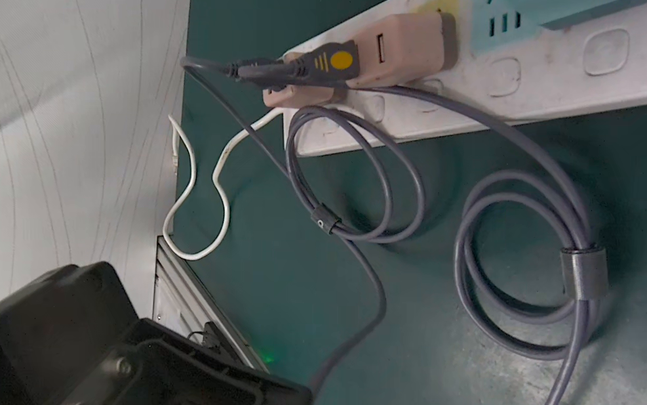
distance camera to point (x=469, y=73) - 26.0 cm
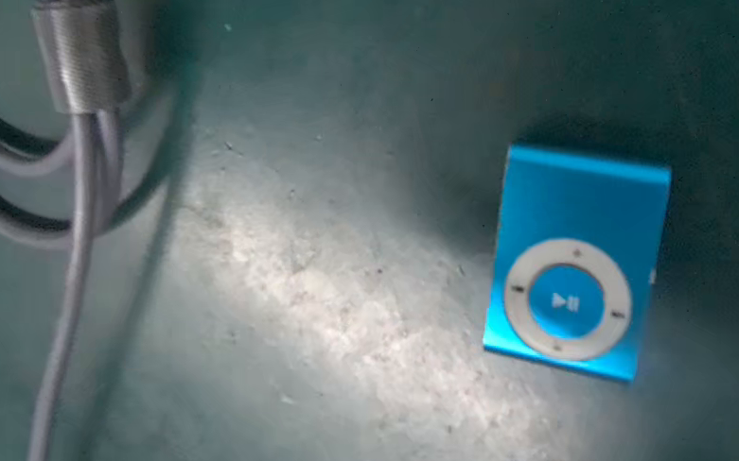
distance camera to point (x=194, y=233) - 16.0 cm
